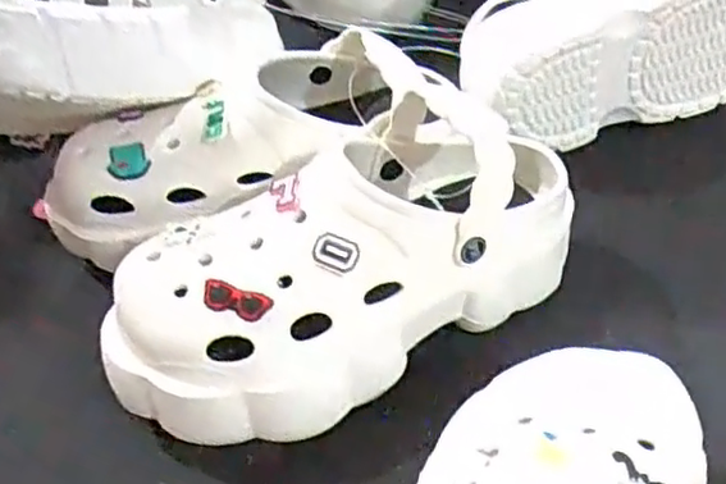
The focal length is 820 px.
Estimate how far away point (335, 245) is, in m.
0.385
